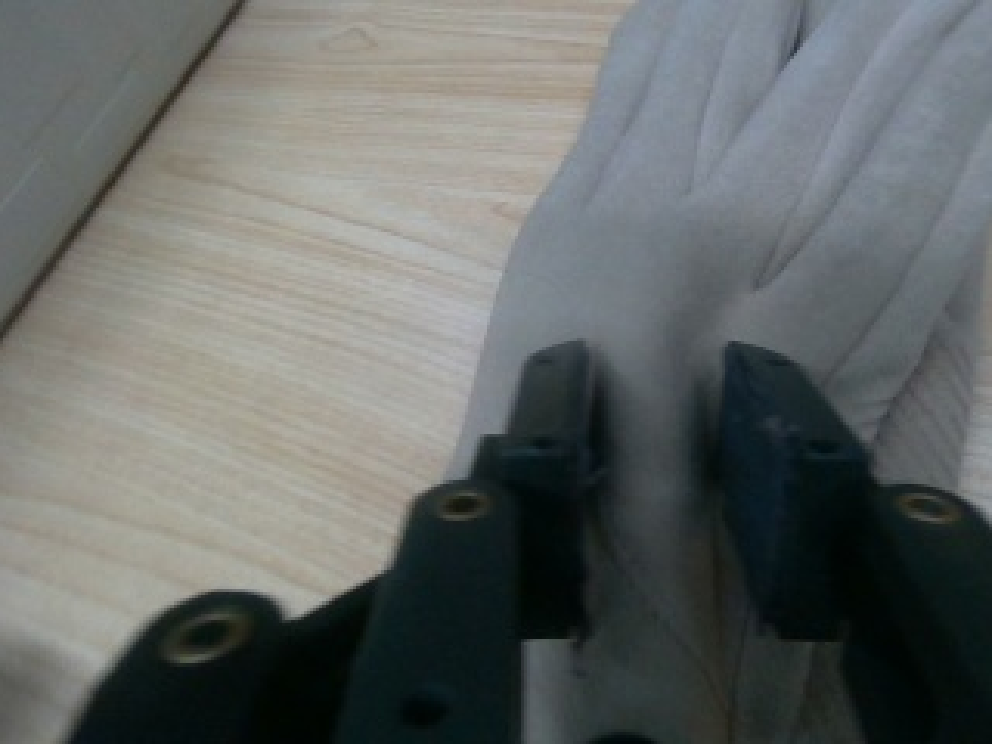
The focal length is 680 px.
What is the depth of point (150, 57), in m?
0.21
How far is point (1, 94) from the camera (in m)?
0.17
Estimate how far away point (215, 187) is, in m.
0.20
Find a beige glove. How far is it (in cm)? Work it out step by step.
Position in the image: (764, 212)
Edge pixels: (502, 282), (966, 417)
Size in the image = sqrt((966 - 502)^2 + (417 - 282)^2) = 483 px
True size: about 9.8 cm
Distance = focal length * true size / size in the image = 680 * 9.8 / 483 = 13.8 cm
